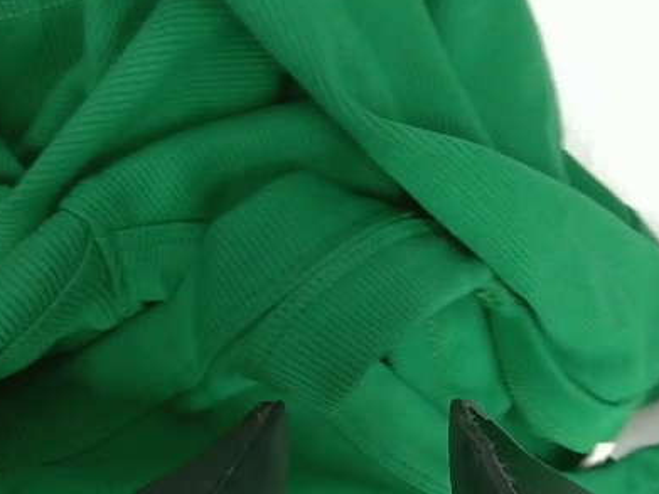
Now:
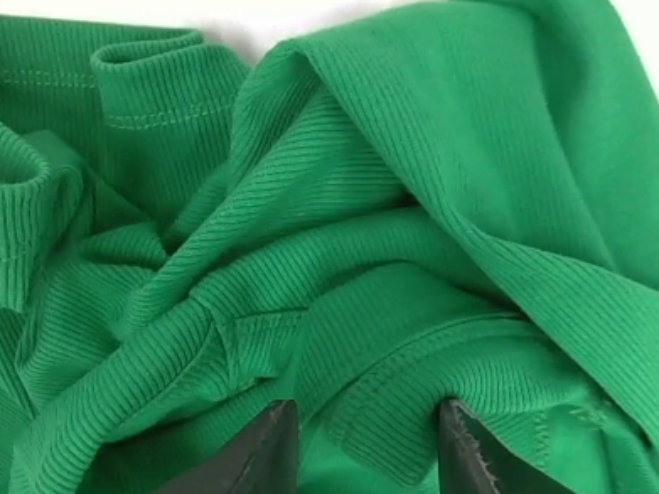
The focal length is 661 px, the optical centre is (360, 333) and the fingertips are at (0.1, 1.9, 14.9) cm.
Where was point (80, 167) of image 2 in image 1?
out of view
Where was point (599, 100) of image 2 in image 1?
out of view
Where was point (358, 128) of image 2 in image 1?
[230, 9]
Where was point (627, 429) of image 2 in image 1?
[518, 307]
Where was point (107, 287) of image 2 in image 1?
out of view
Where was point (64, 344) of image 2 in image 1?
out of view
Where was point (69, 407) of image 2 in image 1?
out of view
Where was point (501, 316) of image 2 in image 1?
[403, 217]
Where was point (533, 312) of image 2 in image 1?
[426, 198]
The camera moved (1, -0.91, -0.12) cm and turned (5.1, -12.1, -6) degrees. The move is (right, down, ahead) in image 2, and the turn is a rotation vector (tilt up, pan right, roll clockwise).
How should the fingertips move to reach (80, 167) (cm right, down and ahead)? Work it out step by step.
Same point in image 1: out of view, so can't triangulate
Depth by eye ~ 15.7 cm
Right of the camera = (x - centre x) * depth / focal length = (80 - 360) * 15.7 / 661 = -6.7 cm
Down from the camera = (y - centre y) * depth / focal length = (167 - 333) * 15.7 / 661 = -3.9 cm
From the fingertips = (right, down, depth) - fingertips = (-6.7, -3.9, 15.7) - (0.1, 1.9, 14.9) = (-6.8, -5.8, 0.8) cm
Would closing now pinch that exact spot? no
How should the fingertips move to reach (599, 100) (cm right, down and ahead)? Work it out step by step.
Same point in image 1: out of view, so can't triangulate
Depth by eye ~ 15.7 cm
Right of the camera = (x - centre x) * depth / focal length = (599 - 360) * 15.7 / 661 = 5.7 cm
Down from the camera = (y - centre y) * depth / focal length = (100 - 333) * 15.7 / 661 = -5.5 cm
From the fingertips = (right, down, depth) - fingertips = (5.7, -5.5, 15.7) - (0.1, 1.9, 14.9) = (5.6, -7.4, 0.8) cm
Would closing now pinch that exact spot? no
